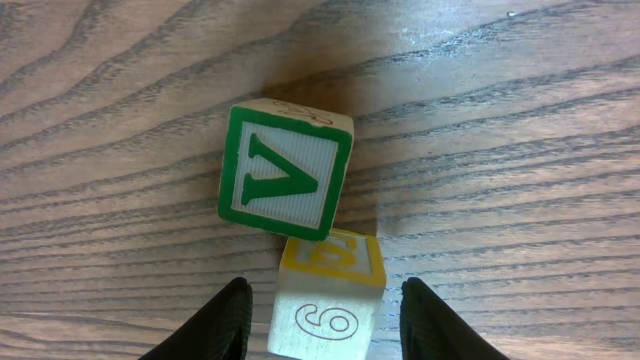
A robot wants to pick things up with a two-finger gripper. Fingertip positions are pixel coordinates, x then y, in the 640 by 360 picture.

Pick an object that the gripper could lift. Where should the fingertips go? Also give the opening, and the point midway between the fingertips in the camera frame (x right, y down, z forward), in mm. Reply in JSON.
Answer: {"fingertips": [[214, 136], [379, 176]], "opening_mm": 53, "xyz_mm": [-8, -8, 100]}

